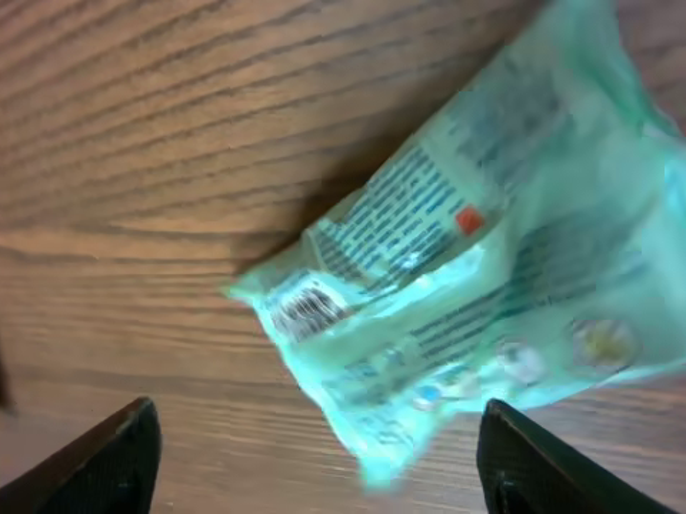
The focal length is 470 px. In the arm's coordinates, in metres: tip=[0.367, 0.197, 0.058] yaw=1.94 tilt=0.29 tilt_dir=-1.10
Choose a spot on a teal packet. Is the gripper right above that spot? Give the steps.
Teal packet: pixel (532, 270)
Spot straight below the gripper: (361, 312)
Offset right in the picture: about 0.042 m
Offset up in the picture: about 0.018 m
Picture right, in the arm's axes = (cos(yaw), sin(yaw)) = (cos(1.94), sin(1.94)) = (-0.361, 0.933)
Picture up, in the arm's axes = (-sin(yaw), cos(yaw)) = (-0.933, -0.361)
Move = offset right * picture right + offset up * picture up = 0.042 * (-0.361, 0.933) + 0.018 * (-0.933, -0.361) = (-0.032, 0.033) m
New position = tip + move = (0.367, 0.197) + (-0.032, 0.033) = (0.335, 0.230) m
Length of the move = sqrt((-0.032)^2 + 0.033^2) = 0.046 m
Lined up (within 0.02 m)? 0.046 >= 0.02, so no
